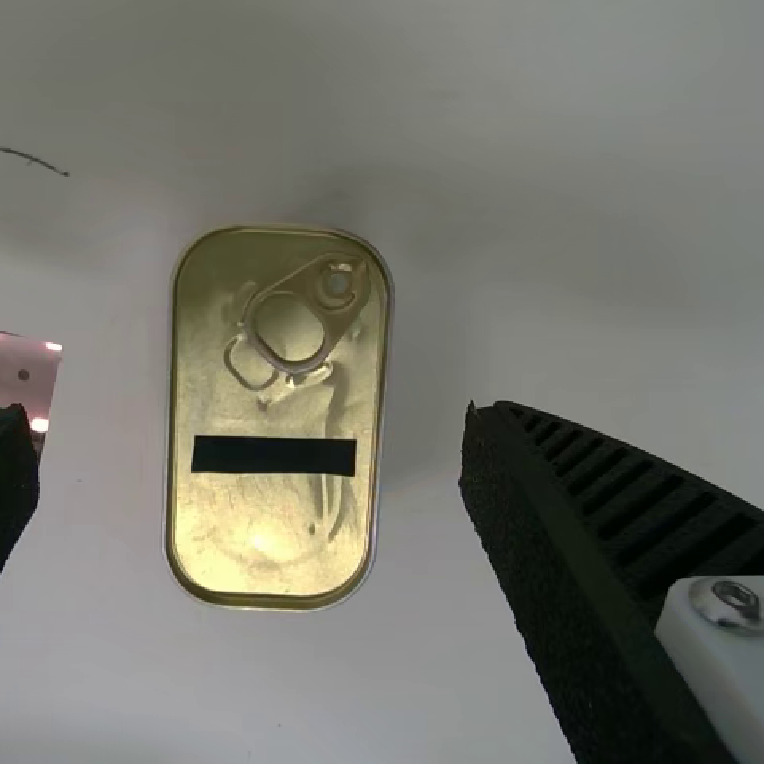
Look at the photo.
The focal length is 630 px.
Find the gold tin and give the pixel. (279, 524)
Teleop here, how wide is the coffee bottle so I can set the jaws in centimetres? Coffee bottle not visible.
